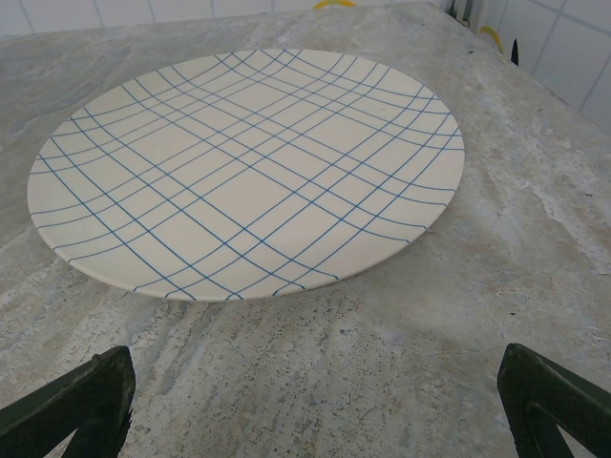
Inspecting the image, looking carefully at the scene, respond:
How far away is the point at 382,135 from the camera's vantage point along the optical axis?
23.6cm

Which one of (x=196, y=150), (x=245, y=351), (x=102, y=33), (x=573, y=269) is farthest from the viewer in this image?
(x=102, y=33)

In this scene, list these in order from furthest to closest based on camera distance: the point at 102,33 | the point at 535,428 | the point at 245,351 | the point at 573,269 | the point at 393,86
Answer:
1. the point at 102,33
2. the point at 393,86
3. the point at 573,269
4. the point at 245,351
5. the point at 535,428

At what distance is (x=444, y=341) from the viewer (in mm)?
145

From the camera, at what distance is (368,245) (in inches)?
6.57

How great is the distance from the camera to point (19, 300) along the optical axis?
16.3 cm

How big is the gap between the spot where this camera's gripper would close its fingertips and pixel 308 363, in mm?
48

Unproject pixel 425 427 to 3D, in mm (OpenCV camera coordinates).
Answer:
(39, 66, 123)

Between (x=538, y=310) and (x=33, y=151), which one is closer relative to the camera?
(x=538, y=310)

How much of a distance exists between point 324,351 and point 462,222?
0.325ft

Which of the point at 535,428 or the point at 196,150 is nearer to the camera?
the point at 535,428

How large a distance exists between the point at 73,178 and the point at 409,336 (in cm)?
19.6

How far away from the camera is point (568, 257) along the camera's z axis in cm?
17.1

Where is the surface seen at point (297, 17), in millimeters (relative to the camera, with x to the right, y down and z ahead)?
(-13, -242, 422)

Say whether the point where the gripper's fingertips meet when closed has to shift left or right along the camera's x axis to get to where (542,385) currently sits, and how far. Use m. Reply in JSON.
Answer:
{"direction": "right", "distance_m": 0.046}

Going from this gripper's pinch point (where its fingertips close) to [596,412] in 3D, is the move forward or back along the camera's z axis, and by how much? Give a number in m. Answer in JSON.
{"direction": "back", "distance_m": 0.032}

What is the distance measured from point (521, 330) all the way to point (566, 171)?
12.0cm

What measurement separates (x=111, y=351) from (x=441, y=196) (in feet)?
0.513

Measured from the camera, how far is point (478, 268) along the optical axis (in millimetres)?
168

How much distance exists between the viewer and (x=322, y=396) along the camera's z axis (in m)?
0.131

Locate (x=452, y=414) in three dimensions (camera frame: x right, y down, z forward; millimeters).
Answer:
(49, 63, 126)

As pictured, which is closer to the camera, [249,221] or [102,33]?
[249,221]

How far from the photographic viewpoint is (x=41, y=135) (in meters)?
0.259

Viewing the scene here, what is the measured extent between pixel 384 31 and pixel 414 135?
8.21 inches

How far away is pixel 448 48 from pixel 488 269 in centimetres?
26.6

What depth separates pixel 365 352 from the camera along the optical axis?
0.467 feet

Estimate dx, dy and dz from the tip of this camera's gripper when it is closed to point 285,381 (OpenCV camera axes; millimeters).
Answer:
(-10, 20, 40)
